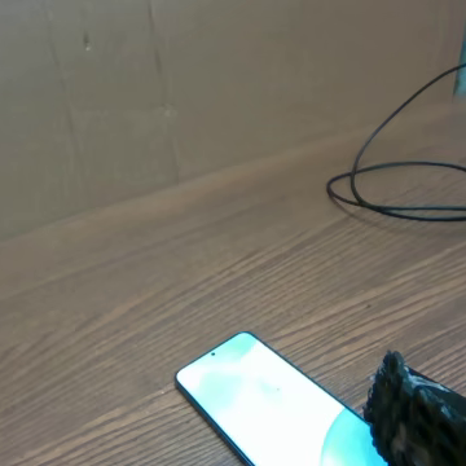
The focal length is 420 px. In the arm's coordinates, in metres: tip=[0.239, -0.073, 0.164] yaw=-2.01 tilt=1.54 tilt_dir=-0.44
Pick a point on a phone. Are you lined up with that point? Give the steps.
Phone: pixel (286, 426)
Spot straight below the gripper: below the image
Offset right in the image ~ 0.048 m
Offset up in the image ~ 0.109 m
Image right, in the arm's axes = (cos(yaw), sin(yaw)) = (cos(-2.01), sin(-2.01)) = (-0.425, -0.905)
Image up, in the arm's axes = (-sin(yaw), cos(yaw)) = (0.905, -0.425)
Move = offset right * image right + offset up * image up = 0.048 * (-0.425, -0.905) + 0.109 * (0.905, -0.425) = (0.078, -0.090) m
Goal = tip + move = (0.239, -0.073) + (0.078, -0.090) = (0.317, -0.163) m
Distance to move = sqrt(0.078**2 + (-0.090)**2) = 0.119 m
Lined up (within 0.02 m)? 0.119 >= 0.02, so no
